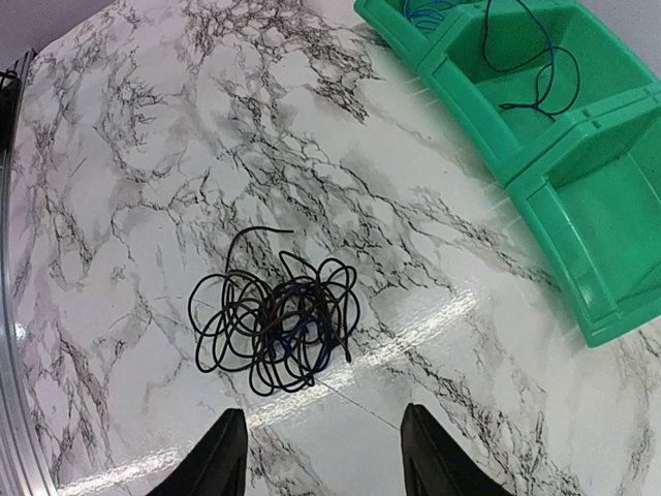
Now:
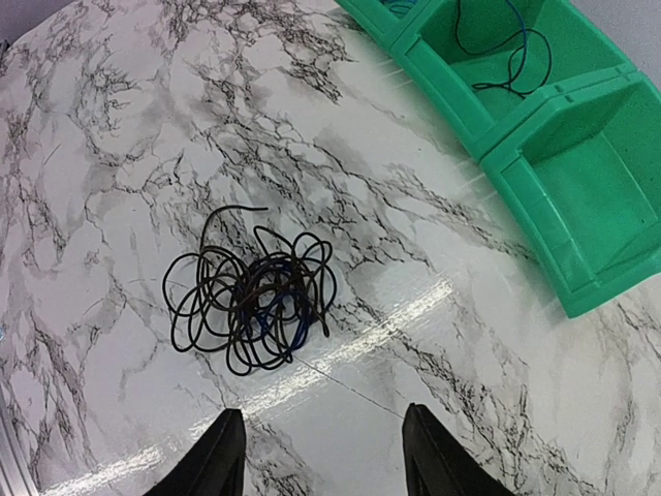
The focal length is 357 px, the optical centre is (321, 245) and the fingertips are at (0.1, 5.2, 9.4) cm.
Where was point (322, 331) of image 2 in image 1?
[344, 356]
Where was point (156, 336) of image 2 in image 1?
[180, 353]
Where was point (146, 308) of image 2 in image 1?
[171, 325]
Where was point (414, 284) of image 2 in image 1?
[437, 310]
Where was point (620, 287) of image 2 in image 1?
[641, 319]
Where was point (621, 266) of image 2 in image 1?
[643, 295]
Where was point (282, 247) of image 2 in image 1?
[307, 271]
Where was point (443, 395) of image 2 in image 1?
[461, 420]
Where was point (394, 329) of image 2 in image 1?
[415, 354]
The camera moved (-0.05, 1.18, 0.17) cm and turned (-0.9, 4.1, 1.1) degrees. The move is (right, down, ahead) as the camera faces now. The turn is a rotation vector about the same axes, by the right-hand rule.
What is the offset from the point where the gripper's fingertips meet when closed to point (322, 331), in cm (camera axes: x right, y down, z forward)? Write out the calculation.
In image 1: (344, 356)
Lens distortion: too large to triangulate
Depth ≈ 21.6 cm
Right of the camera = (x - centre x) × depth / focal length = (322 - 321) × 21.6 / 357 = 0.1 cm
Down from the camera = (y - centre y) × depth / focal length = (331 - 245) × 21.6 / 357 = 5.2 cm
From the fingertips = (right, down, depth) - fingertips = (0.1, 5.2, 21.6) - (0.1, 5.2, 9.4) = (0.0, 0.0, 12.2) cm
Would the fingertips close on that exact spot? no
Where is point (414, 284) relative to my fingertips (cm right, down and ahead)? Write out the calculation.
In image 1: (437, 310)
Lens distortion: too large to triangulate
Depth ≈ 22.3 cm
Right of the camera ≈ 6.0 cm
Down from the camera ≈ 2.5 cm
From the fingertips = (right, down, depth) - fingertips = (6.0, 2.5, 22.3) - (0.1, 5.2, 9.4) = (5.9, -2.7, 12.9) cm
Would the fingertips close on that exact spot? no
